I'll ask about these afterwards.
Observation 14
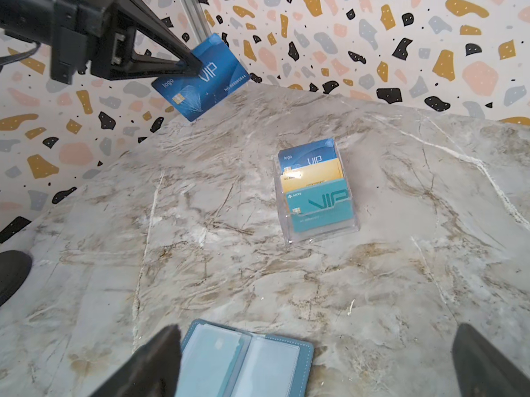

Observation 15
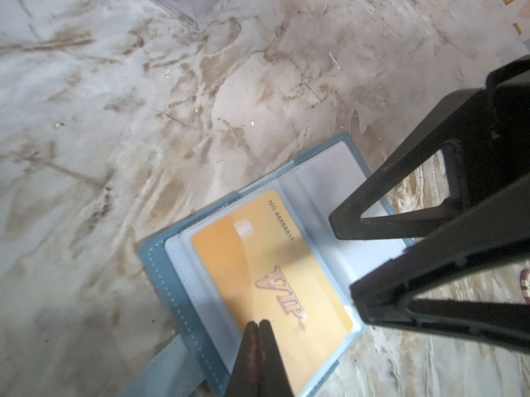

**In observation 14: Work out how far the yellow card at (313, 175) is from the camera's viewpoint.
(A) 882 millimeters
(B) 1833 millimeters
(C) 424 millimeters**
C

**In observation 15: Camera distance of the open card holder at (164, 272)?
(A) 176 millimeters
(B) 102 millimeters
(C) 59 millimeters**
B

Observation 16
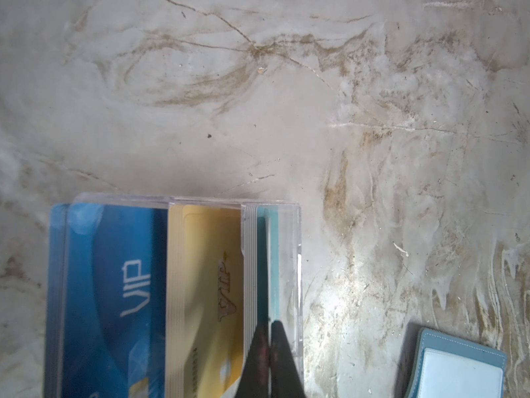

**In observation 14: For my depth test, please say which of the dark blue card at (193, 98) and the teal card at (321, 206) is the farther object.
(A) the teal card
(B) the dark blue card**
A

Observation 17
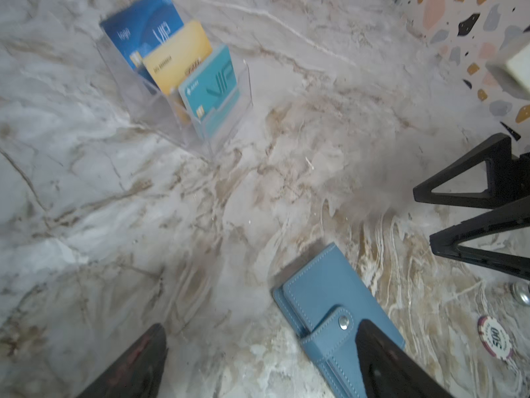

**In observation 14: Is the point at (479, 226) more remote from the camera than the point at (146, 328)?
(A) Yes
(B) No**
B

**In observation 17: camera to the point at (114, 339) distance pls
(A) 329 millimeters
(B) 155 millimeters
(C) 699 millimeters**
B

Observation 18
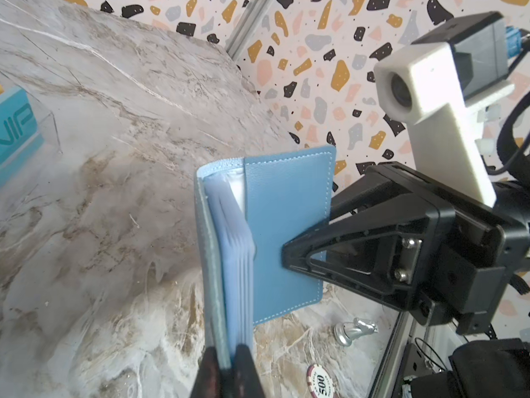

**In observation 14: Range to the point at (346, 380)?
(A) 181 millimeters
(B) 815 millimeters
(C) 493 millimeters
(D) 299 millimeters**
D

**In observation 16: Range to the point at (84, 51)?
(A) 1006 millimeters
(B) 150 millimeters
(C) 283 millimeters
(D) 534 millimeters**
B

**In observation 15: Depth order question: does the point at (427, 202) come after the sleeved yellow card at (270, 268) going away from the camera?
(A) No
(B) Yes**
B

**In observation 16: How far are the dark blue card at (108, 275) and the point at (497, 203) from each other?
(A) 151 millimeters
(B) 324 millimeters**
B

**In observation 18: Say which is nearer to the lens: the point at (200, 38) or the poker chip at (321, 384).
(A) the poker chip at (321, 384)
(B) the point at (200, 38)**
A

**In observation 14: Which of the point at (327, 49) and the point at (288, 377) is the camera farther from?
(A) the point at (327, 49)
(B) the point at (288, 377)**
A

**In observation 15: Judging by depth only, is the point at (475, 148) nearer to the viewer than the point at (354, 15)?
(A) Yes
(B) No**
A

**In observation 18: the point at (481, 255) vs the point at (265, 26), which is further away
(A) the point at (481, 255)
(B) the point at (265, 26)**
B

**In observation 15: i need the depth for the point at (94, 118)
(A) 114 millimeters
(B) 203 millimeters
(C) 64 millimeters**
A

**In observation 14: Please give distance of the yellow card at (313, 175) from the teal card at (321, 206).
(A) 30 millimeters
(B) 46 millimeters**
B

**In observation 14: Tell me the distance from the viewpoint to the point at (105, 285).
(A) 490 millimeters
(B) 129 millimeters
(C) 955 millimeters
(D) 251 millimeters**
A

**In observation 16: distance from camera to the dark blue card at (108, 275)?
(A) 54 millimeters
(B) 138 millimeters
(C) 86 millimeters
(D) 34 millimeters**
C

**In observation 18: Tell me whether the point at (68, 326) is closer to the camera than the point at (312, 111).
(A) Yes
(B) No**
A

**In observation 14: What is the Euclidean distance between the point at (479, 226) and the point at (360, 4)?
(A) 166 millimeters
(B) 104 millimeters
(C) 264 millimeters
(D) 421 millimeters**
D

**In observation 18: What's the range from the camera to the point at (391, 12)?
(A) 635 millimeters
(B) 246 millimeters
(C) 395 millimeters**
A

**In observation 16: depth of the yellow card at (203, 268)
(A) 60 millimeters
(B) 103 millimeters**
B

